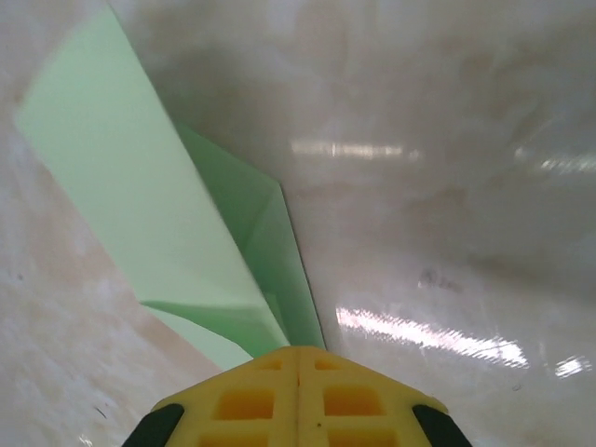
true distance pixel (566, 247) to pixel (574, 99): 4 centimeters
measured distance pixel (253, 95) to pixel (298, 330): 9 centimeters
pixel (566, 247) camera distance: 11 centimeters
camera range to pixel (188, 356): 18 centimeters
closest between pixel (298, 330) and pixel (571, 277): pixel (571, 277)
pixel (571, 277) ↔ pixel (523, 219) distance: 2 centimeters
distance camera to pixel (253, 95): 13 centimeters
